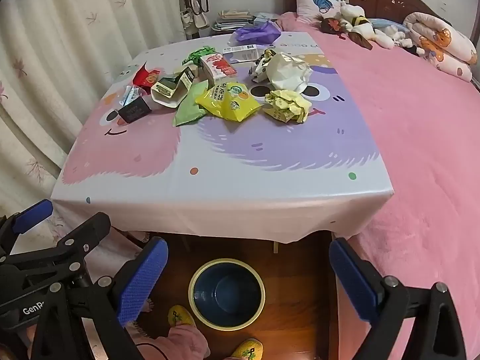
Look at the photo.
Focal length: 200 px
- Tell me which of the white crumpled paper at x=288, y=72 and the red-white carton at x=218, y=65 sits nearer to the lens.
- the white crumpled paper
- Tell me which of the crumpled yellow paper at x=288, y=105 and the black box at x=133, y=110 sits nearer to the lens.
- the crumpled yellow paper
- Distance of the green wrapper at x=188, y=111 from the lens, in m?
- about 0.335 m
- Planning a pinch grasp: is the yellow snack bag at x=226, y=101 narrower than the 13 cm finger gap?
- yes
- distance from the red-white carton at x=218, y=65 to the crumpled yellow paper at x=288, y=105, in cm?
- about 19.2 cm
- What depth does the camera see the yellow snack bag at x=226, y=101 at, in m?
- about 0.320 m
